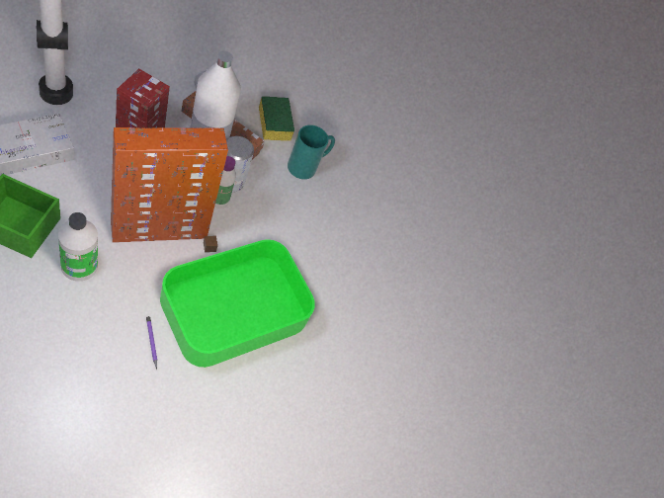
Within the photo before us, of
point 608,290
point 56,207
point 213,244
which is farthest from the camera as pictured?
point 608,290

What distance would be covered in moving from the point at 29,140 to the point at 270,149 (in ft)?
1.759

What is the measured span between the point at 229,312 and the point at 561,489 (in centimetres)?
74.0

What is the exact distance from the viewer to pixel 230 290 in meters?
1.430

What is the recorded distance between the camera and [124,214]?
1.341m

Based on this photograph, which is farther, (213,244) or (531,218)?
(531,218)

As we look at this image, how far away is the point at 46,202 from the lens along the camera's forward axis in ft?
4.485

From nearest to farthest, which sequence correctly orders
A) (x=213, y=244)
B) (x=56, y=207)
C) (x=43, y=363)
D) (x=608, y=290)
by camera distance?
(x=43, y=363)
(x=56, y=207)
(x=213, y=244)
(x=608, y=290)

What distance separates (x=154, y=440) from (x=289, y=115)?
32.64 inches

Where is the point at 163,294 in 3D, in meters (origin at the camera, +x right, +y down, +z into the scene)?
(-0.322, 0.088, 1.329)

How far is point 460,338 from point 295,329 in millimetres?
375

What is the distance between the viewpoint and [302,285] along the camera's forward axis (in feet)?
4.655

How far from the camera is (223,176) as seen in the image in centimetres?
144.8

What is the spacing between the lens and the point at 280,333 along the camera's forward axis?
1367 millimetres

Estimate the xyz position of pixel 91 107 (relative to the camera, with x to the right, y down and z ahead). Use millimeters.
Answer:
(-551, -325, 1583)

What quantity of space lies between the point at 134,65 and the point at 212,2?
0.335 m

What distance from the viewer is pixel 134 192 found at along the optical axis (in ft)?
4.222

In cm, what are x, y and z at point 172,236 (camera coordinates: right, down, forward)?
(-33.2, -2.6, 144.5)

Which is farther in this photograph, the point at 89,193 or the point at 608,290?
the point at 608,290

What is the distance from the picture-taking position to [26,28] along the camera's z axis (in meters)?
1.654

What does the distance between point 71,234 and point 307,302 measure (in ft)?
1.561

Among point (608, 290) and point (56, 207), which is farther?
point (608, 290)

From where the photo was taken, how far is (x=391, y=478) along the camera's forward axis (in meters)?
1.318
